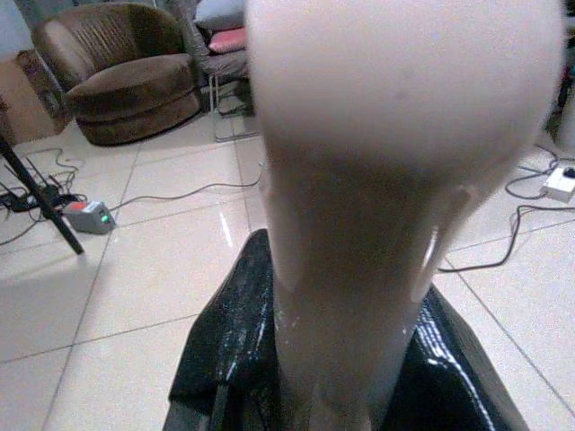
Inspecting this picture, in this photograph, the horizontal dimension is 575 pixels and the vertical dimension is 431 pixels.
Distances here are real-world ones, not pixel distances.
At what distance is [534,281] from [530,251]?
103 mm

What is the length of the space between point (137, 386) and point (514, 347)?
82.4 cm

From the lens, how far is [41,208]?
1090 mm

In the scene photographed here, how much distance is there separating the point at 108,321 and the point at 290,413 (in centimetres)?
105.3

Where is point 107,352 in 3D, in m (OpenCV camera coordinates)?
(-0.449, 0.335, 0.895)

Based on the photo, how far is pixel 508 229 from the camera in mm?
1028

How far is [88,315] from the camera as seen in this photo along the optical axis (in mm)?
991

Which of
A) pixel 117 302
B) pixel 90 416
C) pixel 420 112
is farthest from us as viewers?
pixel 117 302

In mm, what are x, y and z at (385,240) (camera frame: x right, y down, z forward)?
(15, 4, 59)

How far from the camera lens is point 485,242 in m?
1.001

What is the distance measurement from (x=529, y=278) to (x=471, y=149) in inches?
40.19

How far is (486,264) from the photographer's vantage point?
944mm

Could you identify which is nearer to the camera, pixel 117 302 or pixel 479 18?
pixel 479 18

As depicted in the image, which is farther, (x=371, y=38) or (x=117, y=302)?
(x=117, y=302)

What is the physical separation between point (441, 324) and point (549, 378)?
0.870 metres

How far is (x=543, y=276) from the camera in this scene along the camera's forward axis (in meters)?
0.893

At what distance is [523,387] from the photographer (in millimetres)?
712

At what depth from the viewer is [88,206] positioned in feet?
4.080

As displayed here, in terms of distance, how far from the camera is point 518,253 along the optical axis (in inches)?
37.60

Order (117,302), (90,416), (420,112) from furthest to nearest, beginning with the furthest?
(117,302) → (90,416) → (420,112)

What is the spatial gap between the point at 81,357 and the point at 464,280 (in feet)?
3.176

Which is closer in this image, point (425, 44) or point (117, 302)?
point (425, 44)

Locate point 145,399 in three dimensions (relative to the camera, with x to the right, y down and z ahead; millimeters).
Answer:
(-316, 398, 793)
